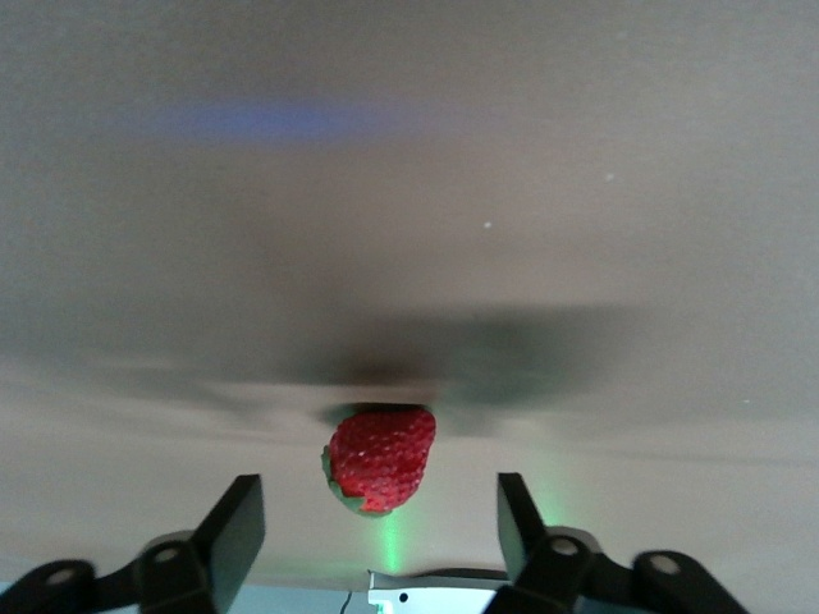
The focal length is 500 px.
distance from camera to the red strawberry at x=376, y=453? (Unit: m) 0.147
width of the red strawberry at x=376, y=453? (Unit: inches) 1.2
